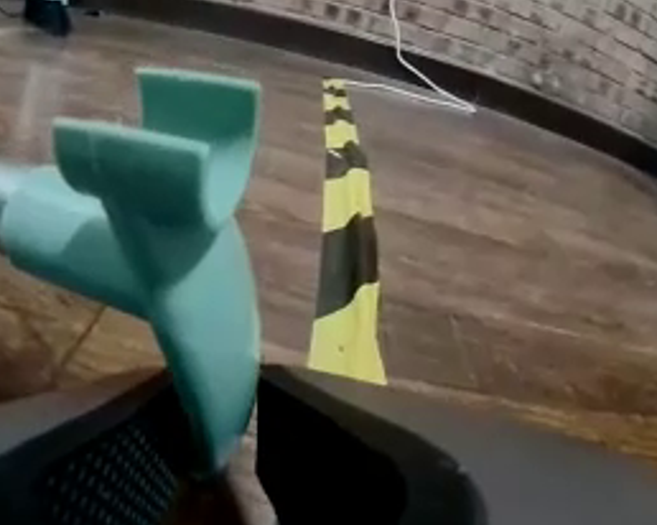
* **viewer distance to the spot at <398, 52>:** 103.8 cm.
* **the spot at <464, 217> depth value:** 38.6 cm.
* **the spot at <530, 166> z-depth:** 67.5 cm.
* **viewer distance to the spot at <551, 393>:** 22.5 cm.
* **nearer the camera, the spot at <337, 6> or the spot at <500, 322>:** The spot at <500, 322>.
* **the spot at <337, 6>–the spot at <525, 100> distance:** 64.6 cm.
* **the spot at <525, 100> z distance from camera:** 112.2 cm.
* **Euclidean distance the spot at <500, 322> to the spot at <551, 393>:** 5.7 cm.
